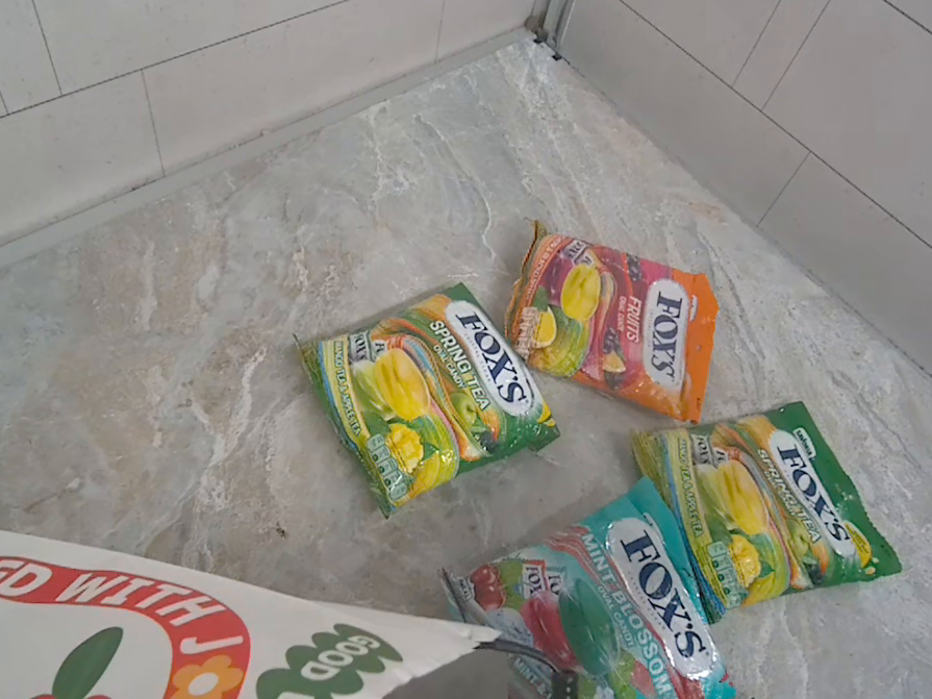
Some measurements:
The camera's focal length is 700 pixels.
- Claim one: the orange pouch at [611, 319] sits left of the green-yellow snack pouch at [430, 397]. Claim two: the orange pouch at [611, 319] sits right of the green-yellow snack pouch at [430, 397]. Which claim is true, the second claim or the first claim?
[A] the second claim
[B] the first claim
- [A] the second claim
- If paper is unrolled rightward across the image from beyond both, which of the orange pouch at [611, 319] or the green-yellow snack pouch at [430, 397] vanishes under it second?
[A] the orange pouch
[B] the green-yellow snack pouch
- [A] the orange pouch
